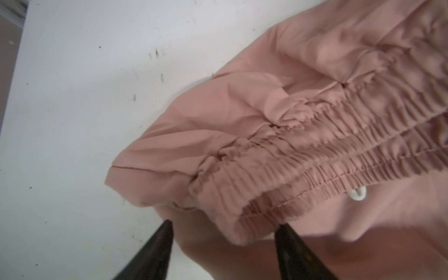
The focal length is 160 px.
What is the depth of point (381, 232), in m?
0.114
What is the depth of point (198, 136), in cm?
14.3
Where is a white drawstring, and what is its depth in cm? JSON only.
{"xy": [358, 194], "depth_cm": 11.8}
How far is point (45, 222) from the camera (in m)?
0.171
